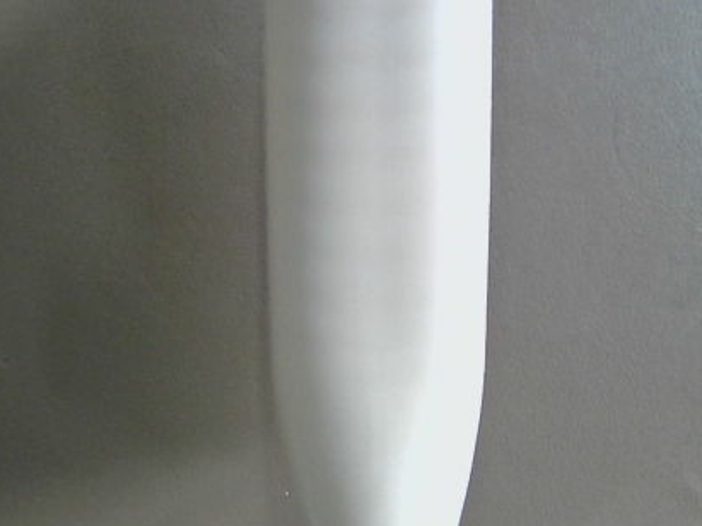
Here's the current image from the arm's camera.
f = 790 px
What's the distance from my viewpoint to point [482, 477]?
(1) 13.2 cm
(2) 22.0 cm
(2)
From the camera, how far is point [620, 16]?
(1) 21.2 cm
(2) 12.4 cm
(1)
How much farther than point [332, 451] is point [125, 349] from the camera?
(1) 10.0 cm
(2) 33.5 cm
(3) 18.3 cm
(4) 61.4 cm
(1)
For this image, determine the depth of point [176, 176].
(1) 6.5 cm
(2) 3.6 cm
(3) 11.7 cm
(4) 20.9 cm
(4)
Find the depth of point [214, 128].
(1) 42.4 cm
(2) 20.9 cm
(3) 10.3 cm
(4) 5.1 cm
(2)
Quick sanity check: point [168, 246] more than 10 cm out from the camera?
(1) No
(2) Yes
(2)
